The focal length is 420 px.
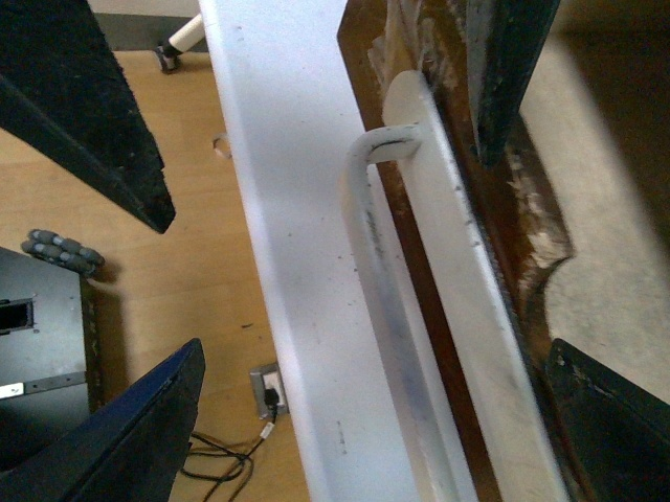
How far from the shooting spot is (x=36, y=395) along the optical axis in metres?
0.710

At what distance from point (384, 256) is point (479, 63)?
0.061 m

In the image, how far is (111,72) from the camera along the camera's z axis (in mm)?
81

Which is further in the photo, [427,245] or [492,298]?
[427,245]

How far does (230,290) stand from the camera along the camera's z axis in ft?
3.424

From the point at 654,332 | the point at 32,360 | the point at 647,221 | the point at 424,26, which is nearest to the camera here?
the point at 424,26

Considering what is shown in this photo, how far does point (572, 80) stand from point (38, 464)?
28.2 cm

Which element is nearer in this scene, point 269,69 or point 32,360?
point 269,69

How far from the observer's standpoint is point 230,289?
104.4 centimetres

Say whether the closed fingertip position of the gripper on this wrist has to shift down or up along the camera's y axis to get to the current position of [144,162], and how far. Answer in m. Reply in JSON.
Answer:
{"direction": "up", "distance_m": 0.043}

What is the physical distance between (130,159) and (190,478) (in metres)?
1.000

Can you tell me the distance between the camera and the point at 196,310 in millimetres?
1011

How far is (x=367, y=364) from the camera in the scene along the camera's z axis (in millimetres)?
289

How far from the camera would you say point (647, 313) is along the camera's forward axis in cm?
20.1

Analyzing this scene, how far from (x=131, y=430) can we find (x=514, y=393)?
10.0cm

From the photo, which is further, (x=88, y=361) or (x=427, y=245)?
(x=88, y=361)

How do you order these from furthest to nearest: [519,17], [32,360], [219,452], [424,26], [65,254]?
[219,452] > [65,254] > [32,360] > [424,26] > [519,17]

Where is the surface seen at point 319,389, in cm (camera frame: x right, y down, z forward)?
(-1.0, 8.9, 27.6)

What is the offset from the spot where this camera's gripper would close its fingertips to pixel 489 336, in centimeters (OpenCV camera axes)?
(3.9, 0.2, 2.6)

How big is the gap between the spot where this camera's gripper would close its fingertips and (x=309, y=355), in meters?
0.188

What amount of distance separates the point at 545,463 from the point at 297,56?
13.38 inches

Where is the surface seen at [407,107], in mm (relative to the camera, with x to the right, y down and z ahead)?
(26, -54, 150)

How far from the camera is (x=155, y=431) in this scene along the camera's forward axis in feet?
0.252

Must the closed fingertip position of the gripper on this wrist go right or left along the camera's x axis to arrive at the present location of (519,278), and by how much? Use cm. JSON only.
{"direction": "right", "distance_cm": 4.5}

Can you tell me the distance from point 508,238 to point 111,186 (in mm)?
103

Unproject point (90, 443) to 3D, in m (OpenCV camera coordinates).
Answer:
(-0.039, 0.030, 0.066)

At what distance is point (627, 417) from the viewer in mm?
76
